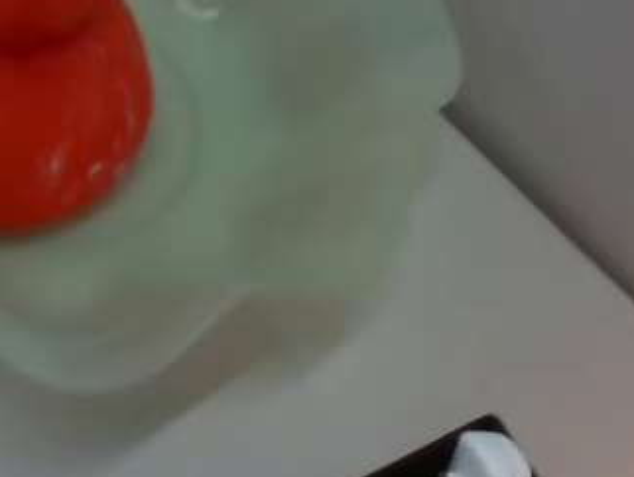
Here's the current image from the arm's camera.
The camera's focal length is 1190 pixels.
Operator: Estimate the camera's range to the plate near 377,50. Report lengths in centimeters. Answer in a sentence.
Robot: The plate near 377,50 has a depth from the camera of 35.1 cm.
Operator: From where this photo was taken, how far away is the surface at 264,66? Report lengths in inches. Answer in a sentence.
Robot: The z-distance from the camera to the surface at 264,66 is 14.8 in.
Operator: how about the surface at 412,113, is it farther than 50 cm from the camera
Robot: no
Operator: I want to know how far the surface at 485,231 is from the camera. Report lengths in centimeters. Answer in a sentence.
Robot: From the lens, the surface at 485,231 is about 37.8 cm away.
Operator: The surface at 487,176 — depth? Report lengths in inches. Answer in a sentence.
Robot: Along the camera's viewing axis, the surface at 487,176 is 15.4 in out.
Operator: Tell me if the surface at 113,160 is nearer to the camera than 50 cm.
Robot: yes
